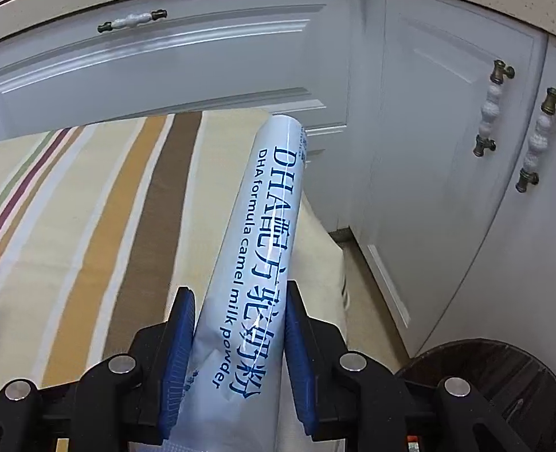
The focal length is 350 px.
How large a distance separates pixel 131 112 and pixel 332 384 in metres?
0.630

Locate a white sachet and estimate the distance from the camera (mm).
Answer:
[266, 261], 109 mm

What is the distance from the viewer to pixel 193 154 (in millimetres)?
283

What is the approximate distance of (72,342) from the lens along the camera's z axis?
15.3 centimetres

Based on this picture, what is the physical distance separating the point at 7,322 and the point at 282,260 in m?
0.173

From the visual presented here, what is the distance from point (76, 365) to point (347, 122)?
0.699m

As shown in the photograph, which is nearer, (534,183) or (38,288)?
(38,288)

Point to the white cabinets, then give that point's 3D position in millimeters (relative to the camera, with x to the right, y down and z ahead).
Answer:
(461,226), at (269, 4, 465)

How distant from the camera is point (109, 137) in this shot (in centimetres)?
31.5

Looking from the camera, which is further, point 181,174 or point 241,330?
point 181,174

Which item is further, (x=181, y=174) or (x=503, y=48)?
(x=503, y=48)

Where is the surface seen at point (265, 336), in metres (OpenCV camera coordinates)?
(-0.003, 0.033, 0.102)

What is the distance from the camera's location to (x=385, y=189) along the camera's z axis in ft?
2.286

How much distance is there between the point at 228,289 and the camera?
0.107m

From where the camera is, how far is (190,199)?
0.782 ft

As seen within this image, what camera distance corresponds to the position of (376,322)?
0.832m

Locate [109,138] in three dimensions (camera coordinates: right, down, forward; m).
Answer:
(-0.167, -0.087, 0.315)

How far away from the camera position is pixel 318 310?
0.176 metres

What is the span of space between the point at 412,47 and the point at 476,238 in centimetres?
29.9
